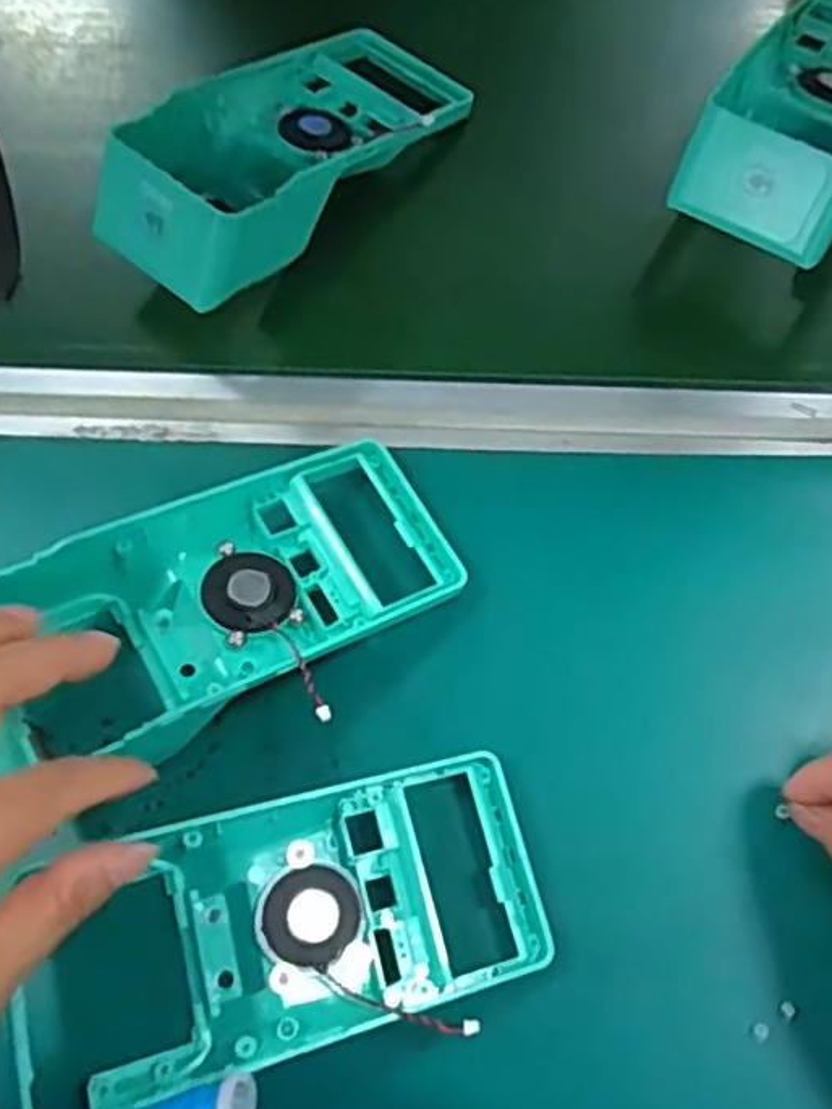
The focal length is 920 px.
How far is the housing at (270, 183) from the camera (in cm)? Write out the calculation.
Opposite edges: (110, 249), (427, 64)
Physical size ≈ 17.5 cm
Size in pixels = √((427 − 110)² + (249 − 64)²) = 367 px
Distance from the camera = focal length × physical size ÷ size in pixels = 920 × 17.5 ÷ 367 = 43.9 cm
